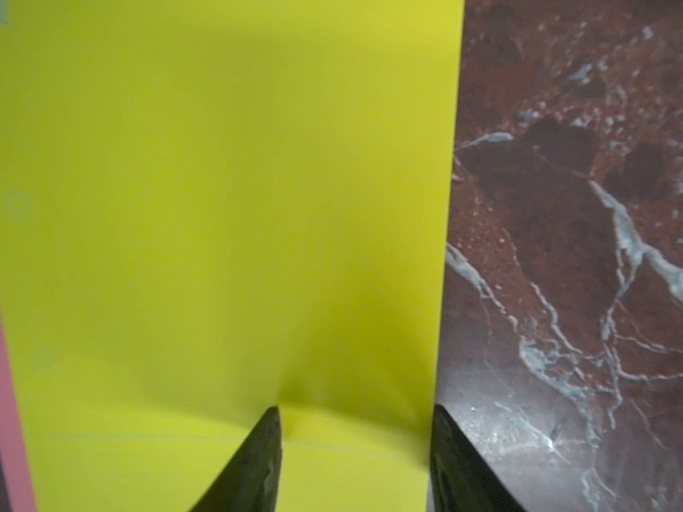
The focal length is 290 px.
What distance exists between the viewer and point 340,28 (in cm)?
7.5

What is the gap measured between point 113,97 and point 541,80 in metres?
0.122

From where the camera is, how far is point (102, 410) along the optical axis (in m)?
0.103

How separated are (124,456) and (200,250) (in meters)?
0.077

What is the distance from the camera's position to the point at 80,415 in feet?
0.344

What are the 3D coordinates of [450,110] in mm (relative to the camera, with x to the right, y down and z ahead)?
(31, -38, 79)

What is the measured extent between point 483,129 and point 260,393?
4.07 inches

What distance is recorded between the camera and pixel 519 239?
3.40 inches

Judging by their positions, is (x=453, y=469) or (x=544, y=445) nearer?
(x=453, y=469)

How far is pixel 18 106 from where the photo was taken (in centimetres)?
8.9

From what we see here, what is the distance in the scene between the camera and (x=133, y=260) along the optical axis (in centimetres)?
9.3

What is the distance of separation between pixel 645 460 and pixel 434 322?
91mm

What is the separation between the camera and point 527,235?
8.6 cm

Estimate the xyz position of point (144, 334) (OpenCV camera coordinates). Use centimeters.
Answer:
(-6.4, 2.4, 9.7)

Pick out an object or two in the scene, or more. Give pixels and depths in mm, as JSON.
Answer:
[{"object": "cover", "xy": [211, 199], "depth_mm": 87}]

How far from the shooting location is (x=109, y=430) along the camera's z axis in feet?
0.342
